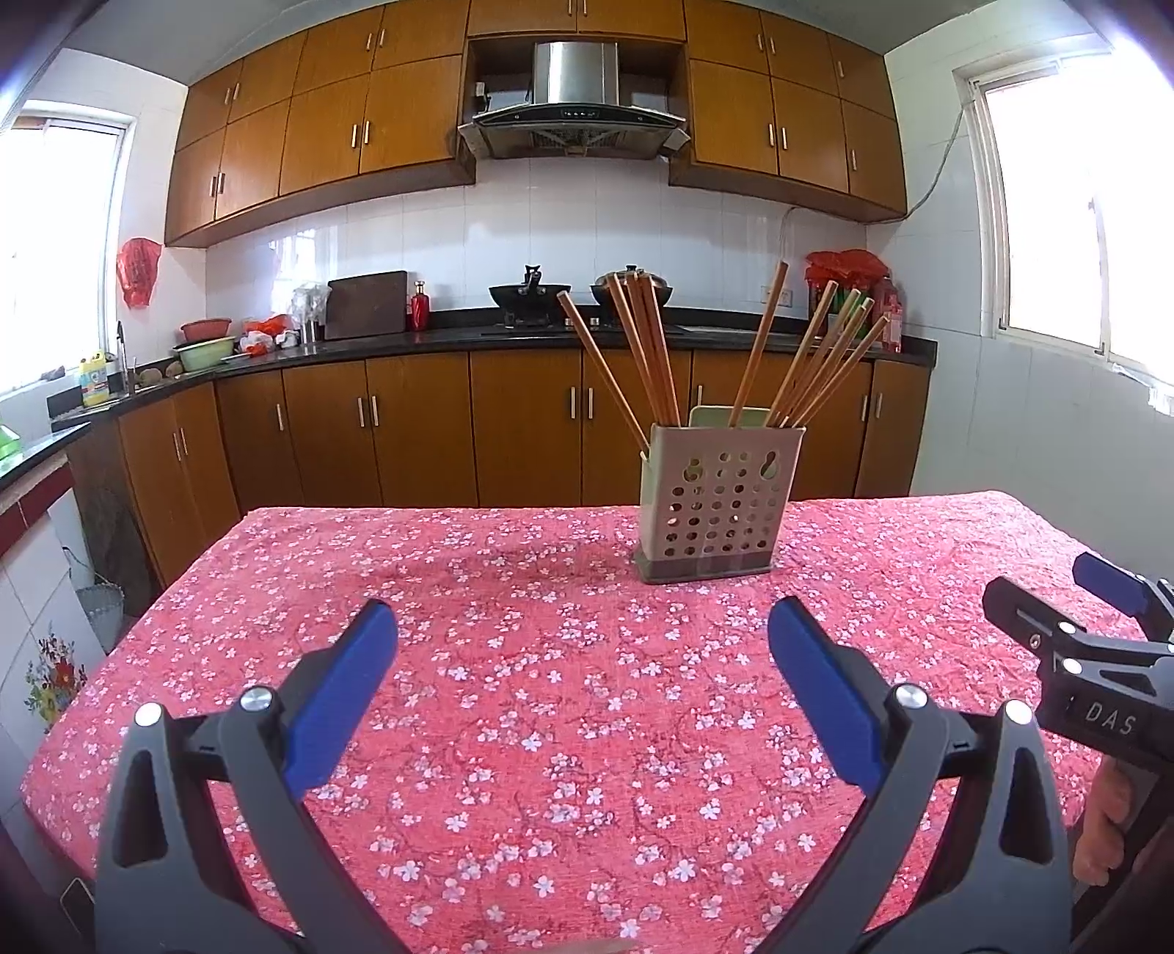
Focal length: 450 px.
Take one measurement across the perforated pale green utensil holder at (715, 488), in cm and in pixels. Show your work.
True size: about 15.1 cm
Edges: (711, 578), (727, 406)
Size in pixels = sqrt((727 - 711)^2 + (578 - 406)^2) = 173 px
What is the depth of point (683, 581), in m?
0.38
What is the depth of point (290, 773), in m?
0.05
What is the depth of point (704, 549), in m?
0.37
